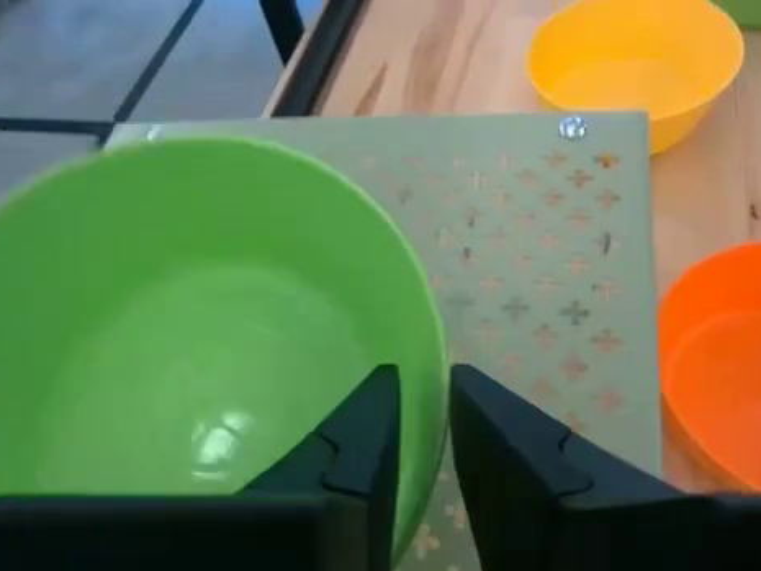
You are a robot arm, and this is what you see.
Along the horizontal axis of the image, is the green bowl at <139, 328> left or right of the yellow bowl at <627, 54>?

Left.

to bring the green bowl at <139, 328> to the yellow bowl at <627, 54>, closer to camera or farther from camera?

Farther.

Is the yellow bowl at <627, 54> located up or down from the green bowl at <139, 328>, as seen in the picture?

Up.

